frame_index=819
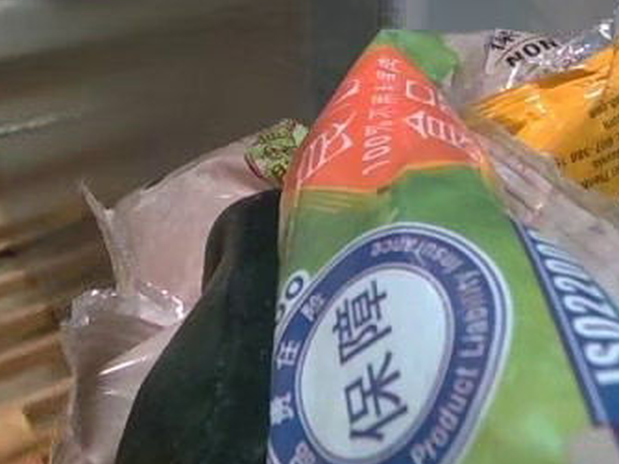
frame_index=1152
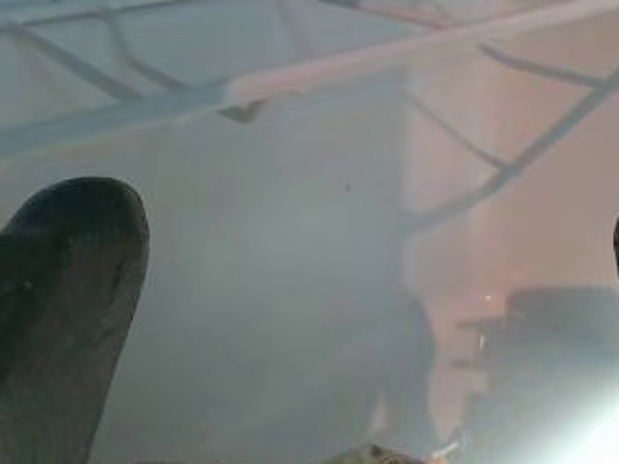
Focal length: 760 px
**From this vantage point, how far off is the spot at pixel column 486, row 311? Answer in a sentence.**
Seen from the camera, the spot at pixel column 486, row 311 lies at a depth of 35.9 cm.

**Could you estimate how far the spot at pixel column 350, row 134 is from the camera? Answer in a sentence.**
The spot at pixel column 350, row 134 is at a depth of 29.3 cm.

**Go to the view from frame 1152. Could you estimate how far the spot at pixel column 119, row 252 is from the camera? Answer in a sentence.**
The camera is separated from the spot at pixel column 119, row 252 by 9.0 cm.

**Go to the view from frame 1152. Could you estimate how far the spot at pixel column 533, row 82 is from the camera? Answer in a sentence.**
The spot at pixel column 533, row 82 lies at roughly 32.4 cm from the camera.

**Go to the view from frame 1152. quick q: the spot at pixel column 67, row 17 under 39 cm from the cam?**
Yes

